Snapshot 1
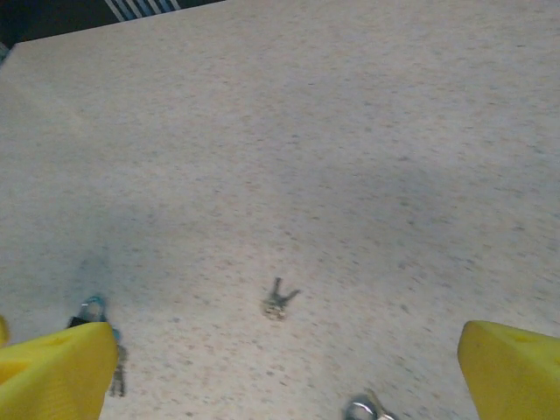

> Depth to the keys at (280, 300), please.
11.0 in.
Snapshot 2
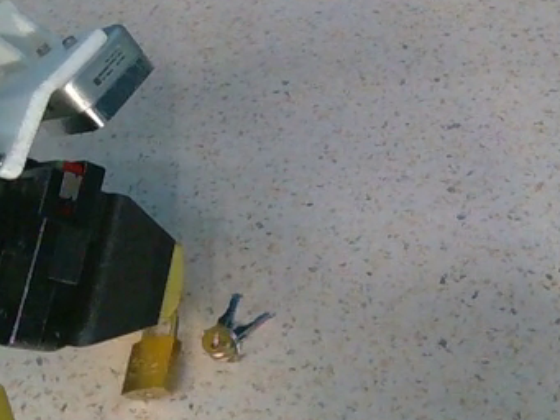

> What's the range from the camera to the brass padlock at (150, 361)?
11.5 in.
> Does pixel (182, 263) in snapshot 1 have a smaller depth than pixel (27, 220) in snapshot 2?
Nope.
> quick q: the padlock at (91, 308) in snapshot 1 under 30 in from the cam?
Yep.
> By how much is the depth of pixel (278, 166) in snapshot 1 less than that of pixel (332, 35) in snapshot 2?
3.1 in.
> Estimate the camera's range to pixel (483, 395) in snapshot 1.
3.3 in.
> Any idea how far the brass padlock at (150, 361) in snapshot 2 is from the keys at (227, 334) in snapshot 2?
1.4 in.
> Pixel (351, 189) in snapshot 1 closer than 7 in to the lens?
Nope.
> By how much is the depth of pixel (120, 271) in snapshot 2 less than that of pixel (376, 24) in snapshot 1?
5.4 in.
